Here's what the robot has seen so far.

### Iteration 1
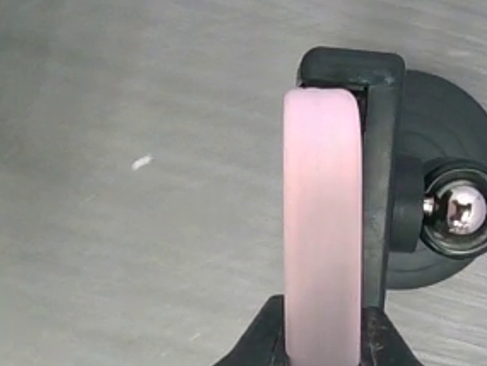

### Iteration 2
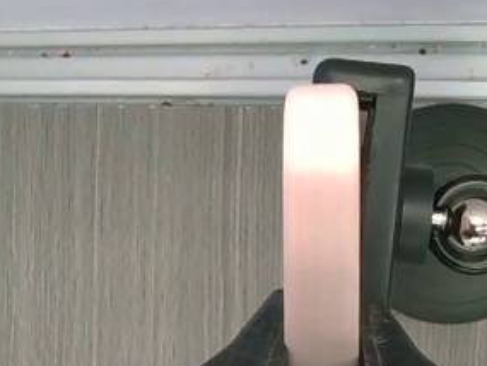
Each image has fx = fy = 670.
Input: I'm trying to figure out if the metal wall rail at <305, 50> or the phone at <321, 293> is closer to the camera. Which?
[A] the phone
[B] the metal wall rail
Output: A
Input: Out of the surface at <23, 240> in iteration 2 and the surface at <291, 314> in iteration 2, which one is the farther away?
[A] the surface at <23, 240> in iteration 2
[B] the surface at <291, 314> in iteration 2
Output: A
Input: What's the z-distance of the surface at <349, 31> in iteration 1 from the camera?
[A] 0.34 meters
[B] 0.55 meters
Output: A
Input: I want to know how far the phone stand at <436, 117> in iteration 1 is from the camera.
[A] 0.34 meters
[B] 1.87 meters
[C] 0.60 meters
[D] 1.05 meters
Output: A
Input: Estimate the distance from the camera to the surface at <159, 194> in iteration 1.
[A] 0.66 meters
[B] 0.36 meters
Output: B
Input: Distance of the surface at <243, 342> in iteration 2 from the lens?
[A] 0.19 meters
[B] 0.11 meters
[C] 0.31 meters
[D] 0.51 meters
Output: B
